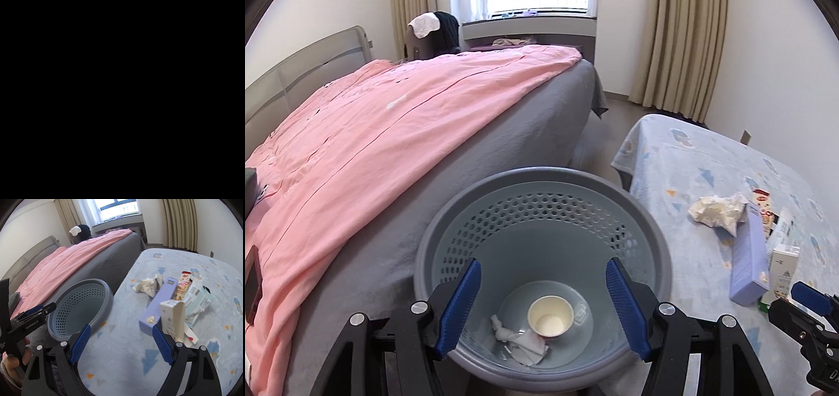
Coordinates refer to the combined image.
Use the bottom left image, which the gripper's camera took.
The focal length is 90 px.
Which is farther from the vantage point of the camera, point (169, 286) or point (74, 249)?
point (74, 249)

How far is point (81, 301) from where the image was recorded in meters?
0.416

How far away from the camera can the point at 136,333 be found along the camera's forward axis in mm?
189

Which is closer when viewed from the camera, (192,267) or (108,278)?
(192,267)

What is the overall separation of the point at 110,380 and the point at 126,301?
0.203 meters

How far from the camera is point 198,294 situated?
153 mm

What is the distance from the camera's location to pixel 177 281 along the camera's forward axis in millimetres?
206

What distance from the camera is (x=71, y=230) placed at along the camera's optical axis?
1306mm

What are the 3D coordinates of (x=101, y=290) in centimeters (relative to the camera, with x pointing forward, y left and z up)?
(35.6, 7.6, 2.6)

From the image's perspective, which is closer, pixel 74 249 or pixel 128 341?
pixel 128 341

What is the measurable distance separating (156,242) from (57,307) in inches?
81.28

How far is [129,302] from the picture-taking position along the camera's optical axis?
251 millimetres

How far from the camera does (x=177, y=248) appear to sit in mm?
1402

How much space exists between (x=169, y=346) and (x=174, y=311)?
0.065 meters

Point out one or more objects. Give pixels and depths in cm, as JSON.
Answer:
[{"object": "blue patterned tablecloth", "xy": [126, 351], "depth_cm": 16.6}, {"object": "pale printed packet", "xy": [196, 302], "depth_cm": 15.1}, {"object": "crumpled paper wad", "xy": [149, 287], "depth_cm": 21.7}, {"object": "red-and-cream packet", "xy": [183, 287], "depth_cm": 19.9}, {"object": "grey-blue perforated trash basket", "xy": [106, 296], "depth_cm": 25.9}, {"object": "white carton", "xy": [170, 317], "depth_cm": 12.5}]

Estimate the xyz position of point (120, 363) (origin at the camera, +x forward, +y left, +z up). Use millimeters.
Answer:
(150, 3, -128)

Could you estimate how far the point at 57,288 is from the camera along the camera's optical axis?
37.5 centimetres

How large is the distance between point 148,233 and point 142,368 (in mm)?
2120
